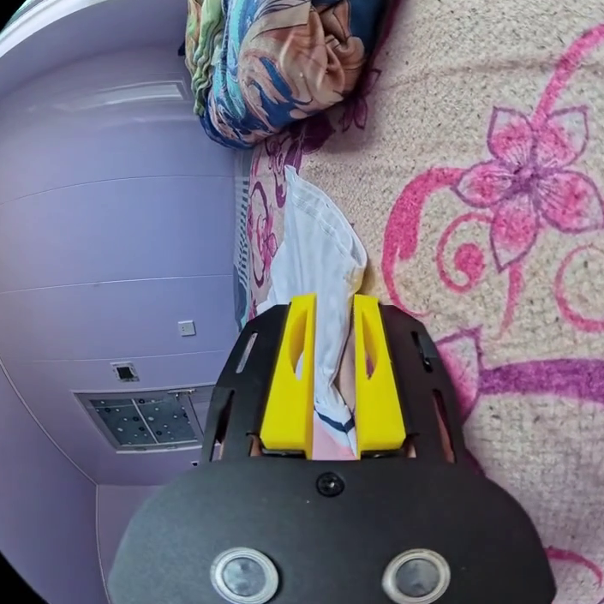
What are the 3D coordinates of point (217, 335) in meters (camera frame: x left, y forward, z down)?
(0.607, 1.679, 0.235)

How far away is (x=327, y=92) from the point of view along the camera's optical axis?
0.136 metres

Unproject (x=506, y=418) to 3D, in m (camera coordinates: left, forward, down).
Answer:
(-0.084, 0.071, 0.050)

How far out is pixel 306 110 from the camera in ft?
0.562

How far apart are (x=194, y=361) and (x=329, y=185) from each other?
1818 millimetres

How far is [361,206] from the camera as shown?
17.7 cm

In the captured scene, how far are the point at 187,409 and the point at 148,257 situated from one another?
4.545 feet

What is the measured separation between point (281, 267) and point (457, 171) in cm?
31.5

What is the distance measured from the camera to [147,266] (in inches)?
51.36

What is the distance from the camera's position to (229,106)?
28.4 centimetres

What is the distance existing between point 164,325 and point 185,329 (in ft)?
0.477

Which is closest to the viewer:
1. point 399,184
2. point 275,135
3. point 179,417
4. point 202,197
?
point 399,184

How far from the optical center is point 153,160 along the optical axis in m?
1.048

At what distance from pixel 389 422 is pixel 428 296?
3.16 inches

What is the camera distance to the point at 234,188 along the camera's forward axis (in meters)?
1.259

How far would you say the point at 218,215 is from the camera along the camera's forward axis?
130.2 centimetres

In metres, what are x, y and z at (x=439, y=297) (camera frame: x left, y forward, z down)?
(-0.070, 0.111, -0.002)

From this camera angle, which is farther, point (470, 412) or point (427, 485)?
point (470, 412)

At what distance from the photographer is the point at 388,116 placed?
13.0cm

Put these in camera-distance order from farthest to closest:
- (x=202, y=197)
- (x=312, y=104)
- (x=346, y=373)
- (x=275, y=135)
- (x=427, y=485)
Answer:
(x=202, y=197)
(x=275, y=135)
(x=346, y=373)
(x=312, y=104)
(x=427, y=485)

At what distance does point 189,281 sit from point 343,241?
56.59 inches

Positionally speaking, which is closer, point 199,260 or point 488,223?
point 488,223

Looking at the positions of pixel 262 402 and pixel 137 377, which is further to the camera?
pixel 137 377
